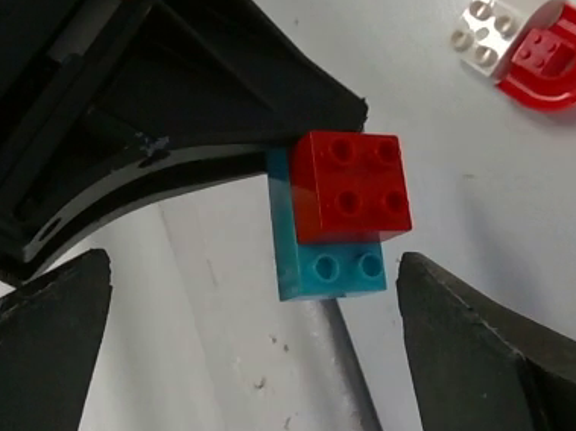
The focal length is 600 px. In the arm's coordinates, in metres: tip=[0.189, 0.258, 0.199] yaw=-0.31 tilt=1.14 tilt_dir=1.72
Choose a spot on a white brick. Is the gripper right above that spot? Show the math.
White brick: at (502, 18)
Where the gripper would land: (390, 256)
Offset right in the image ≈ -0.007 m (as if seen from straight overhead; perspective puts the point's pixel right of the landing spot)
Offset up in the image ≈ 0.107 m
Image right, in the arm's axes = (cos(yaw), sin(yaw)) = (cos(-0.31), sin(-0.31)) = (0.952, -0.305)
Image up, in the arm's axes = (-sin(yaw), cos(yaw)) = (0.305, 0.952)
Move = offset right * image right + offset up * image up = -0.007 * (0.952, -0.305) + 0.107 * (0.305, 0.952) = (0.026, 0.104) m
Goal = tip + move = (0.189, 0.258) + (0.026, 0.104) = (0.215, 0.362) m
Distance to move = sqrt(0.026^2 + 0.104^2) = 0.107 m
Lined up (within 0.02 m)? 0.107 >= 0.02, so no
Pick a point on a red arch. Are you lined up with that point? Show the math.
Red arch: at (564, 64)
Where the gripper would land: (390, 256)
Offset right in the image ≈ 0.016 m
Offset up in the image ≈ 0.083 m
Image right, in the arm's axes = (cos(yaw), sin(yaw)) = (cos(-0.31), sin(-0.31)) = (0.952, -0.305)
Image up, in the arm's axes = (-sin(yaw), cos(yaw)) = (0.305, 0.952)
Move = offset right * image right + offset up * image up = 0.016 * (0.952, -0.305) + 0.083 * (0.305, 0.952) = (0.041, 0.074) m
Goal = tip + move = (0.189, 0.258) + (0.041, 0.074) = (0.230, 0.332) m
Distance to move = sqrt(0.041^2 + 0.074^2) = 0.085 m
Lined up (within 0.02 m)? 0.085 >= 0.02, so no
